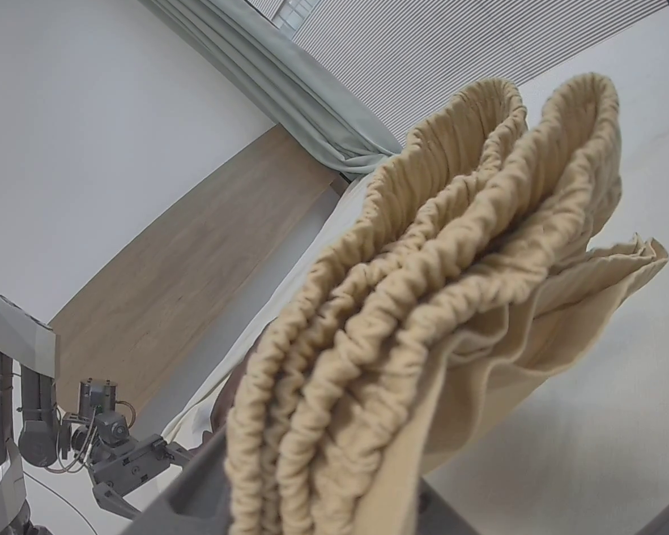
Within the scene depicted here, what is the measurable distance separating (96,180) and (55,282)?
0.40 m

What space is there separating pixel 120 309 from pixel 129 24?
1.45m

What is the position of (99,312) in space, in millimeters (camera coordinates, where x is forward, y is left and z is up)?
(734, 723, -150)

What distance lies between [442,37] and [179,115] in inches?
43.01

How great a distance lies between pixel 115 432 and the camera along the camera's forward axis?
259 millimetres

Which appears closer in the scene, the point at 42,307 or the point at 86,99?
the point at 42,307

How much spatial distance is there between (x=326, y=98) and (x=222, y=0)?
656 mm

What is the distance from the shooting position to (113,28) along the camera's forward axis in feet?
3.03

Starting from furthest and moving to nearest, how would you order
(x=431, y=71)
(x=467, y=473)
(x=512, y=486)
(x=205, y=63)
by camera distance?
1. (x=205, y=63)
2. (x=431, y=71)
3. (x=467, y=473)
4. (x=512, y=486)

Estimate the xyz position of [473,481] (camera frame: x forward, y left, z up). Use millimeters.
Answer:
(193, -114, -168)

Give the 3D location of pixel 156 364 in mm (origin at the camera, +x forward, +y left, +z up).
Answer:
(797, 554, -313)

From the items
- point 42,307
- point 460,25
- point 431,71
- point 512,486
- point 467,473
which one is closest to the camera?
point 512,486

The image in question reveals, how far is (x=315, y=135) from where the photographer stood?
1236 mm

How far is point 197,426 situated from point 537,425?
2.023ft

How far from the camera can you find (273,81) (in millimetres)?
1131

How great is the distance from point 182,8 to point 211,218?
1.08 m

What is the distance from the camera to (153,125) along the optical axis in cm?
98.6

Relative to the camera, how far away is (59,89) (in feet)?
2.50

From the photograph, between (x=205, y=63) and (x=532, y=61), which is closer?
(x=532, y=61)

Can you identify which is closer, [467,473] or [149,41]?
[467,473]

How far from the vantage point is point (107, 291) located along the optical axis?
0.76 meters

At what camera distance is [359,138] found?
1245 mm

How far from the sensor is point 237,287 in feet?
3.31
